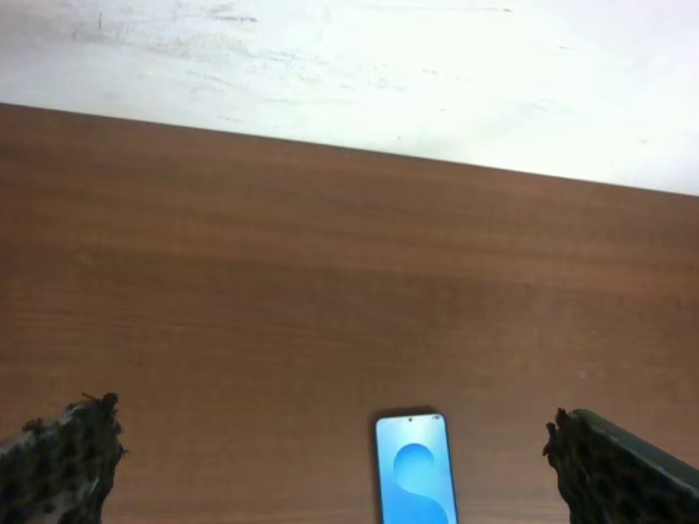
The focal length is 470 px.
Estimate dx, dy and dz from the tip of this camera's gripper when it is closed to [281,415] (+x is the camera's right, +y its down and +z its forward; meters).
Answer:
(-0.065, 0.117, 0.367)

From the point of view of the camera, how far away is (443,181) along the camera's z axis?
22.97 inches

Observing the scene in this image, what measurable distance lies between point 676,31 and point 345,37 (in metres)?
0.270

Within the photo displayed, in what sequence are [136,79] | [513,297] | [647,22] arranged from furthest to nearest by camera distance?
[513,297] → [136,79] → [647,22]

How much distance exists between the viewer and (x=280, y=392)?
0.468 metres

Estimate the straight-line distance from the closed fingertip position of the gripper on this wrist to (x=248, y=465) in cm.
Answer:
39.2

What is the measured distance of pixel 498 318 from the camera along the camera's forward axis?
54.3cm

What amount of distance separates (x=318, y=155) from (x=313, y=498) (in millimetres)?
368

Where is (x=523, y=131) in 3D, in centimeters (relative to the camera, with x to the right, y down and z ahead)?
(19.3, -14.4, 52.4)

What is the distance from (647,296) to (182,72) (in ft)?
1.960

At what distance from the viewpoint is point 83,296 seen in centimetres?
45.8

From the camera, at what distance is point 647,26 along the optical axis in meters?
0.380

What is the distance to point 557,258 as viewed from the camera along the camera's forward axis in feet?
1.915

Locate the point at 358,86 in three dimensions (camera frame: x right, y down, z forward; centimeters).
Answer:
(0.9, -17.2, 46.2)

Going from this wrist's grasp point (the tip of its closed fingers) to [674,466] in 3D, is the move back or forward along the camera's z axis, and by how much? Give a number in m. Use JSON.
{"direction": "back", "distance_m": 0.027}

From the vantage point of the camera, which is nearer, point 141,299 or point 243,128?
point 141,299

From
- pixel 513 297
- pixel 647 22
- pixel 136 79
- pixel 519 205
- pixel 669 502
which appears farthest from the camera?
pixel 519 205

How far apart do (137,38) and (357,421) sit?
1.343 feet

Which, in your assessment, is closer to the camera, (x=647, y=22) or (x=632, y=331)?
(x=647, y=22)

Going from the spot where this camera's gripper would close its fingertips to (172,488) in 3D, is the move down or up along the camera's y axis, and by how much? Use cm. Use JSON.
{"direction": "down", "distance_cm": 17.1}

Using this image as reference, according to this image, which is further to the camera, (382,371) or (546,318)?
(546,318)

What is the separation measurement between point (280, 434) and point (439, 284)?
236 mm

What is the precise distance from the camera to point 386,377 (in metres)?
0.495

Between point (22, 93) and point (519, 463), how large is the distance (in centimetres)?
64.6

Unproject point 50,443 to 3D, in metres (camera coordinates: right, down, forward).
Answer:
(-0.048, 0.029, 0.075)

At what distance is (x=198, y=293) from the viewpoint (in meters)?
0.482

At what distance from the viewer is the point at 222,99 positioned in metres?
0.487
